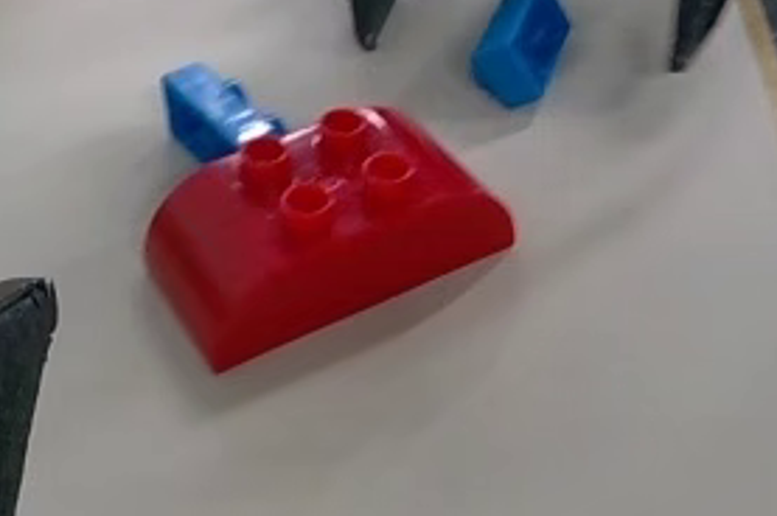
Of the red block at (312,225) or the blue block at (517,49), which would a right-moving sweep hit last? The blue block
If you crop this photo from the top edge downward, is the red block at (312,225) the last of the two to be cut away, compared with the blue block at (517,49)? Yes
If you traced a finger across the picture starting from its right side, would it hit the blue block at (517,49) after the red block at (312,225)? No
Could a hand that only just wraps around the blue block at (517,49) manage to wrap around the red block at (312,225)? No
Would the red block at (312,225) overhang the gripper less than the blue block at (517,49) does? No
